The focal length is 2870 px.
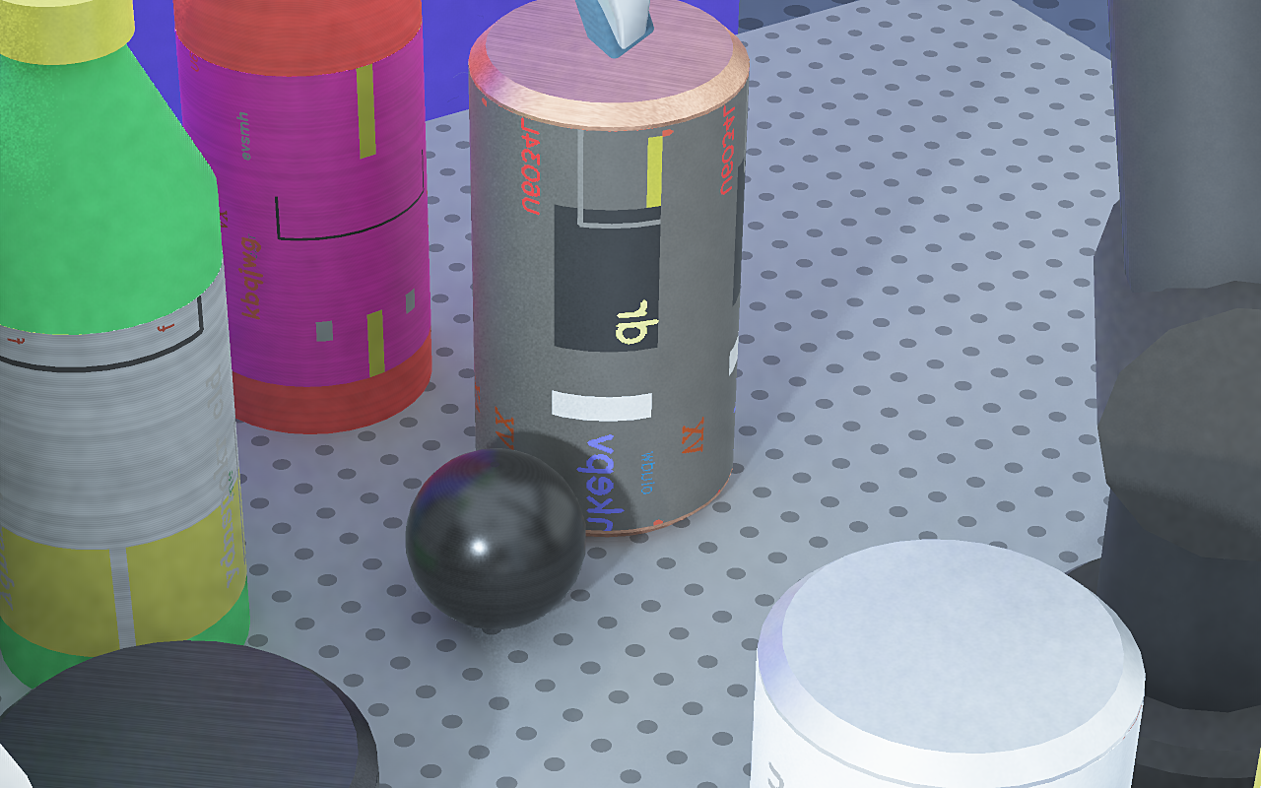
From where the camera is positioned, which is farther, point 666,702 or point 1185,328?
point 666,702

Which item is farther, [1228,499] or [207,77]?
[207,77]

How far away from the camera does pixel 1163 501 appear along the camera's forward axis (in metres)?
0.568

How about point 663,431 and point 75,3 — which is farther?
point 663,431

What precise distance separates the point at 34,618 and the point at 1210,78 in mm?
291

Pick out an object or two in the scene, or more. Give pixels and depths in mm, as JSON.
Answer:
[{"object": "ball", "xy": [496, 539], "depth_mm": 657}]

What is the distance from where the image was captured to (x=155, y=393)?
2.020ft

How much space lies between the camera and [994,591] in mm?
500

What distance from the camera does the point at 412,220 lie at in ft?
2.410

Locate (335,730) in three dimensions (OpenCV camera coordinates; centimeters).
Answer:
(-6.2, 7.0, 59.9)

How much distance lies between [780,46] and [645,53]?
278mm

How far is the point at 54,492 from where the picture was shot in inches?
24.60

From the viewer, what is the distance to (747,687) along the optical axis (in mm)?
667

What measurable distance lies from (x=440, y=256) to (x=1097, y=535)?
0.709ft

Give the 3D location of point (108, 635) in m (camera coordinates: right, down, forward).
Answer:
(-0.117, 0.054, 0.646)

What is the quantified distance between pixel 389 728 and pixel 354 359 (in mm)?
123

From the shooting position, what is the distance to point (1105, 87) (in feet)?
3.015

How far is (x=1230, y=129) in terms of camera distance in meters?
0.532
